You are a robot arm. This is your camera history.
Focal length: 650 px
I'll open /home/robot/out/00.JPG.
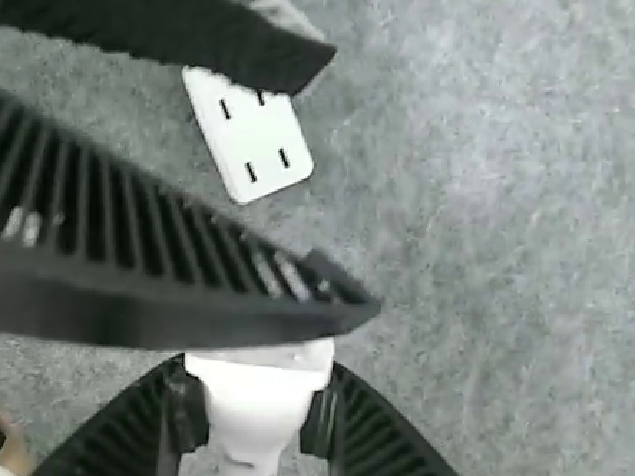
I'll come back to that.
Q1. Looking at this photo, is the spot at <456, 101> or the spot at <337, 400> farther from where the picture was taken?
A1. spot at <456, 101>

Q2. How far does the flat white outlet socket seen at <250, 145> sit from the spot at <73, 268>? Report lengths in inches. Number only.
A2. 6.7

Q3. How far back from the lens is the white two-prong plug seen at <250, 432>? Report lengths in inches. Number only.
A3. 4.9

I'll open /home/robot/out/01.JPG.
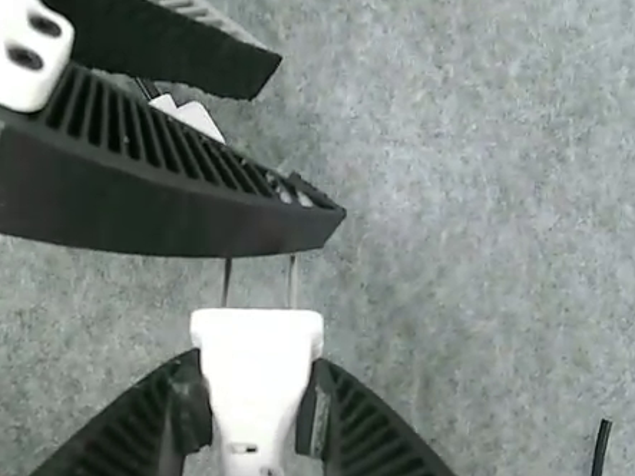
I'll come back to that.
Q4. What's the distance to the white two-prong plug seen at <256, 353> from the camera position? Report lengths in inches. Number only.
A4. 5.0

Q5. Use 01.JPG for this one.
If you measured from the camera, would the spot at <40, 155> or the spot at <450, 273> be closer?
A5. spot at <40, 155>

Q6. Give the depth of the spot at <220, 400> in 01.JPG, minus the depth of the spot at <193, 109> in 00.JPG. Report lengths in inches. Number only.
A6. -4.3

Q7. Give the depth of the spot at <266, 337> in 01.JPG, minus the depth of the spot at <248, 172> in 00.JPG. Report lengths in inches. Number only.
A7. -4.4

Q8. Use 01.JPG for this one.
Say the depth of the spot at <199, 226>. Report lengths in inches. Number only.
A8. 4.4

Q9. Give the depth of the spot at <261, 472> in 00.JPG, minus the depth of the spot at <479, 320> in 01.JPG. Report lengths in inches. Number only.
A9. -7.6

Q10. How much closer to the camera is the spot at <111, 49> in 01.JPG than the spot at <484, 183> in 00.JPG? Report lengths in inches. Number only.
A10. 4.7

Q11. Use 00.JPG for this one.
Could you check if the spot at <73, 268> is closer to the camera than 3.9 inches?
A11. Yes.

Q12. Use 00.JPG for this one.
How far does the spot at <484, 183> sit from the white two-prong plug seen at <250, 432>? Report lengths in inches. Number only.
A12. 6.8

